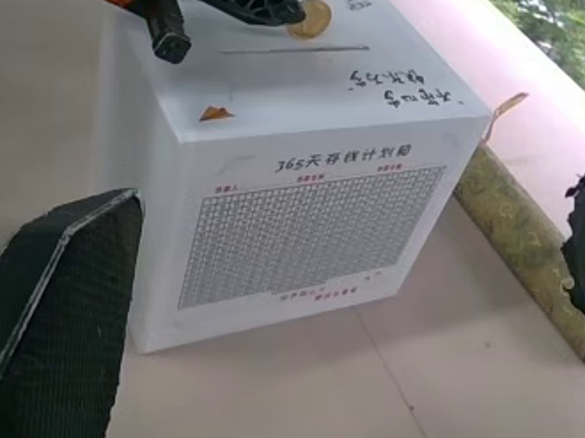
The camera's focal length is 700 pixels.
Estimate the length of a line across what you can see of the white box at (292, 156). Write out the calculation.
Actual size ≈ 16.5 cm
Edge pixels: (263, 28), (327, 308)
Apparent size = √((327 - 263)² + (308 - 28)²) = 287 px
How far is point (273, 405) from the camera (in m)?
0.353
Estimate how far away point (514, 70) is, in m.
0.731
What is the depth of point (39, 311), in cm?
6.7
